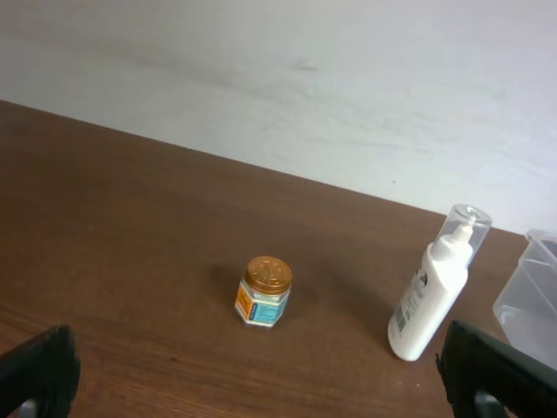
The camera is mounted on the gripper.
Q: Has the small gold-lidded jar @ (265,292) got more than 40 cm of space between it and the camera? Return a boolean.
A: False
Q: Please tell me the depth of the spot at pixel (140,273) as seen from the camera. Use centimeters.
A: 35 cm or so.
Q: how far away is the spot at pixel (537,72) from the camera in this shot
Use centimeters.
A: Roughly 52 cm from the viewpoint.
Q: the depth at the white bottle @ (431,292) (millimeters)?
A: It's about 293 mm away.
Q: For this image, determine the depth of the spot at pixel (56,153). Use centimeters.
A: That's 52 cm.
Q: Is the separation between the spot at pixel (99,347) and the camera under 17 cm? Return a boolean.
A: False
